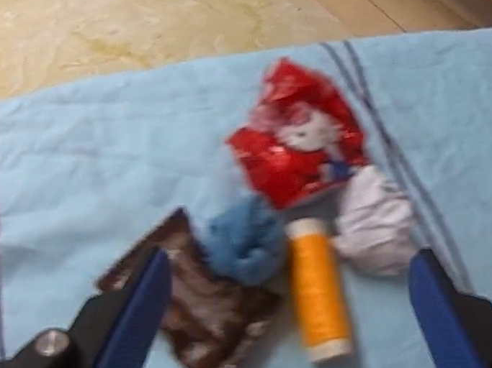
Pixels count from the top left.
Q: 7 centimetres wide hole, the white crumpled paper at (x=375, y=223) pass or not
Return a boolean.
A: True
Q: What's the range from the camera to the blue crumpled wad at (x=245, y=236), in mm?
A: Roughly 156 millimetres
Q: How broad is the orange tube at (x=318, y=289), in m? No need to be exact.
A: Roughly 0.02 metres
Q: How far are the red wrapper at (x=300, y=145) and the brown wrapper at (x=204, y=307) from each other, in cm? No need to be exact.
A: Roughly 7 centimetres
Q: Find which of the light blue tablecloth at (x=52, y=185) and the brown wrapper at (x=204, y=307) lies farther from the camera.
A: The light blue tablecloth
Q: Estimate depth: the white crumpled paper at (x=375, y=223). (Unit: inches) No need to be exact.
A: Roughly 7 inches
